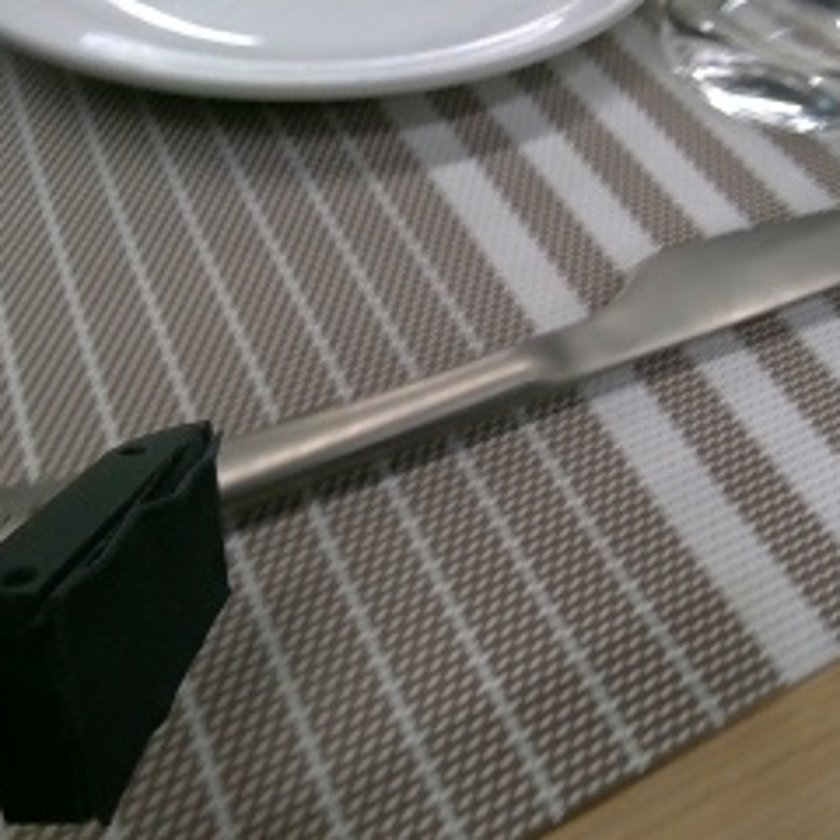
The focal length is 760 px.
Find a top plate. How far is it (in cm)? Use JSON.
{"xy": [274, 40], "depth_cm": 18.3}
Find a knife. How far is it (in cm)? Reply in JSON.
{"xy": [719, 281], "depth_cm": 14.3}
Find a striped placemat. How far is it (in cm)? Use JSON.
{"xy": [57, 264], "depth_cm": 14.6}
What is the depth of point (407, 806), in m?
0.10
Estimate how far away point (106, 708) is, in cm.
6.6
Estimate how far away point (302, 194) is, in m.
0.16
